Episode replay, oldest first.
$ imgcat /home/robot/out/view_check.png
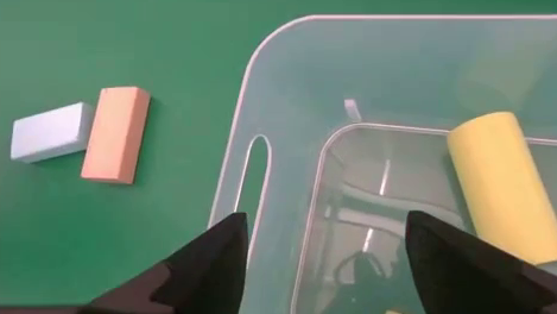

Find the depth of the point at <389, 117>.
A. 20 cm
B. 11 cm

A

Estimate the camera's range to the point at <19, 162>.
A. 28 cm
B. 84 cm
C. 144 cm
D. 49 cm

A

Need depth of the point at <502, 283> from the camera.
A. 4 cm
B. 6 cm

B

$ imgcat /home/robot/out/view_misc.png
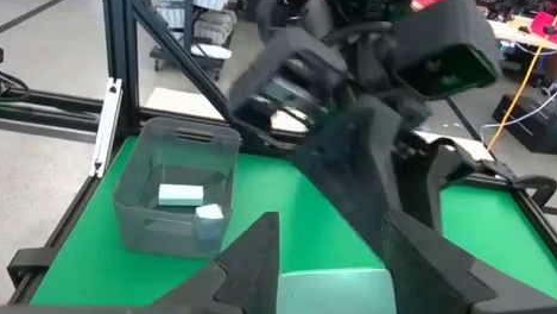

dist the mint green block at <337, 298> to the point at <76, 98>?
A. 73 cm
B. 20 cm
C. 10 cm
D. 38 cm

A

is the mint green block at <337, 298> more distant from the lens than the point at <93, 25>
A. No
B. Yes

A

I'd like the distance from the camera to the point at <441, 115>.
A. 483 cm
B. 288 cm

B

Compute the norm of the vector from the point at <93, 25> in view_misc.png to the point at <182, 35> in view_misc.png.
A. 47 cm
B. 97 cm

B

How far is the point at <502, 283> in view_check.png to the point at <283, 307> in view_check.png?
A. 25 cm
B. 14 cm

B

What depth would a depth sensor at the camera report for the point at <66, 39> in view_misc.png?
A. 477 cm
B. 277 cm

B

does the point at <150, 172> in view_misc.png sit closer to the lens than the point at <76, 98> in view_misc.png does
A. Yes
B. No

A

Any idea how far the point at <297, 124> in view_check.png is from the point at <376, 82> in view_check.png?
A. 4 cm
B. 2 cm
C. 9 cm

A

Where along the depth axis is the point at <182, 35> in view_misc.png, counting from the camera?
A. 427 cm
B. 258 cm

B

